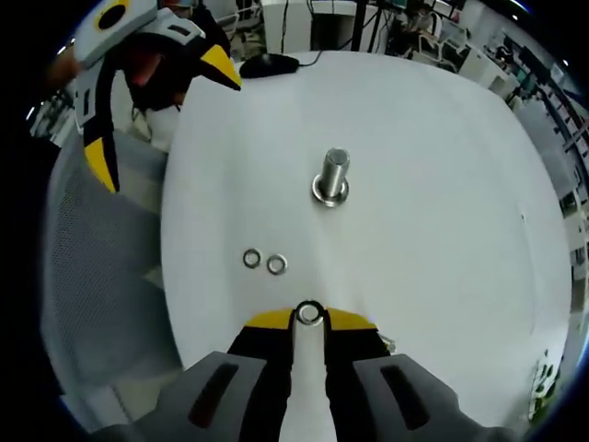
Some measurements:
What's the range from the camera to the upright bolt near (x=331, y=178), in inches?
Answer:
6.2
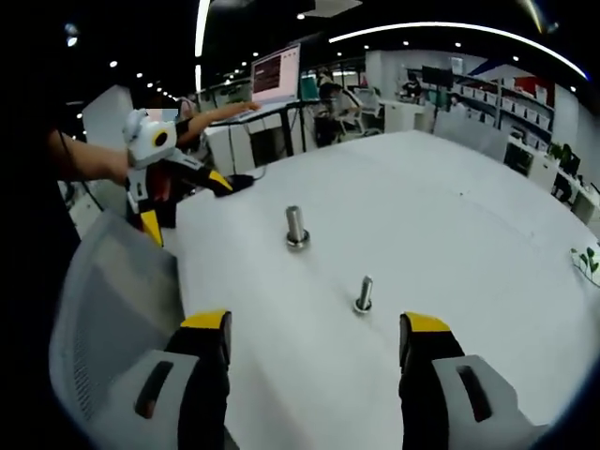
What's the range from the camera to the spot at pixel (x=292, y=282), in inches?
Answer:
9.9
